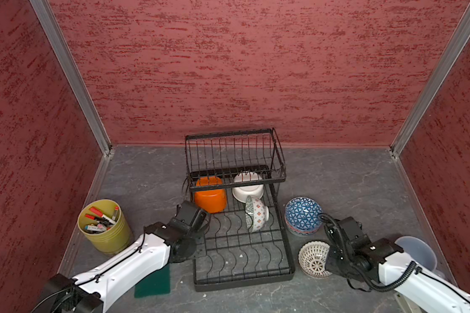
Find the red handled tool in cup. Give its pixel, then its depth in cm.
(101, 222), 90.6 cm
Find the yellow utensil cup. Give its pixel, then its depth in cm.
(103, 221), 90.2 cm
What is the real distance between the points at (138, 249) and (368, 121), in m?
0.99
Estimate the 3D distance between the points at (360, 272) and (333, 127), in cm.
70.5
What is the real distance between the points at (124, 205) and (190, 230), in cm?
47.1
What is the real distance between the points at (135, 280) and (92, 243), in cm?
41.2
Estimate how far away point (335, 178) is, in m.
1.15
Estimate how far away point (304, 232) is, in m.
0.92
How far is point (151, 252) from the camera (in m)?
0.56
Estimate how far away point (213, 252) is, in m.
0.94
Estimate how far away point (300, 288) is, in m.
0.88
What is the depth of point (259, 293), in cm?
86.7
